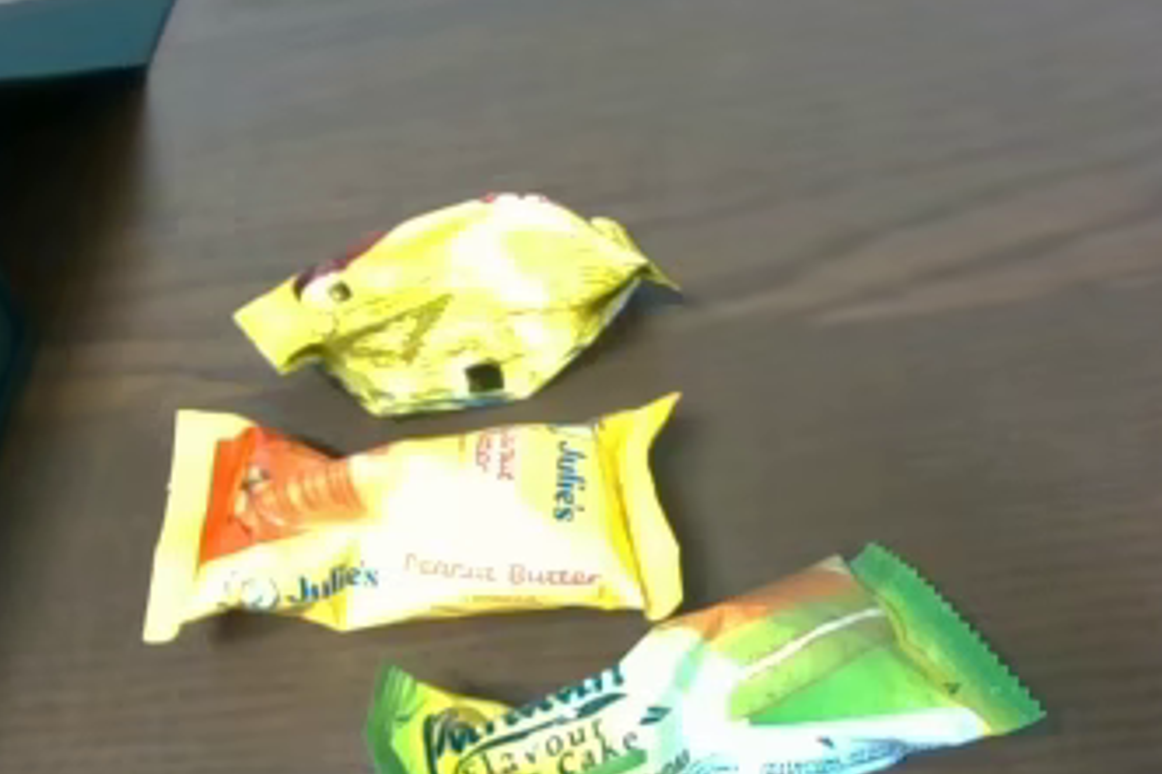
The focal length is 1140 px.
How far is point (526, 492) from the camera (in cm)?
25.4
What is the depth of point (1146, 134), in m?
0.319
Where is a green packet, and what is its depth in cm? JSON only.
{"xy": [789, 688], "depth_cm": 20.9}
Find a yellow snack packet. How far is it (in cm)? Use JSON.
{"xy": [484, 520], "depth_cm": 25.2}
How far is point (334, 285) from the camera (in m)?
0.290
